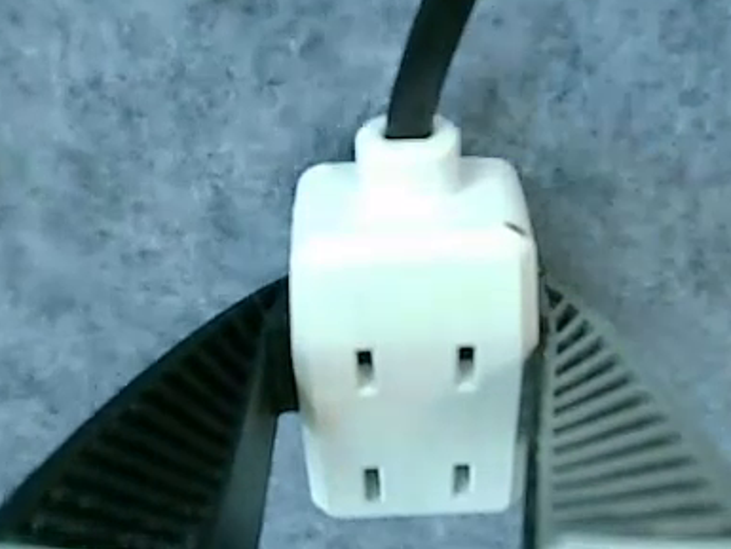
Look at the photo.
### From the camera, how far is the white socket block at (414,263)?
Approximately 4.0 inches

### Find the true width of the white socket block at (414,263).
Approximately 1.2 inches

